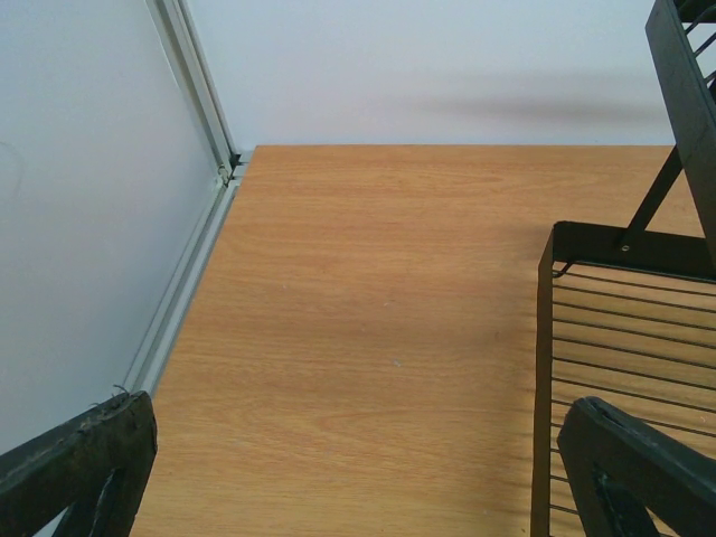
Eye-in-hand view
* **true distance the surface at 38,505 to the surface at 557,410:** 0.345 metres.
* **lens-to-surface at 26,29 distance:** 0.311 metres.
* **camera-to-surface at 38,505 distance:** 0.062 metres.
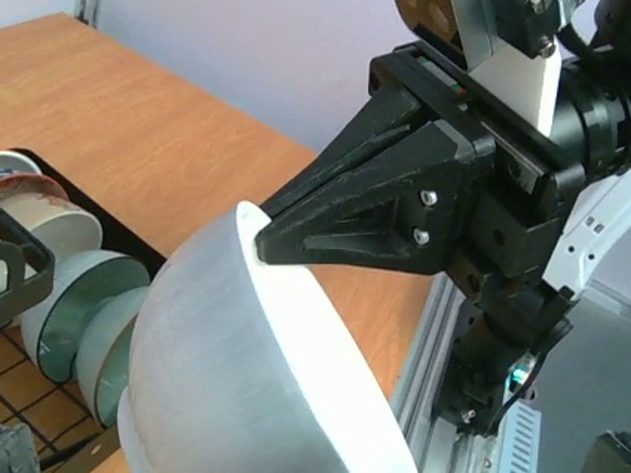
* **true distance the surface at 328,398 to the surface at 183,331:** 0.104 metres.
* **lens-to-surface at 588,393 distance:** 0.696 metres.
* **camera-to-surface at 547,455 distance:** 0.598 metres.
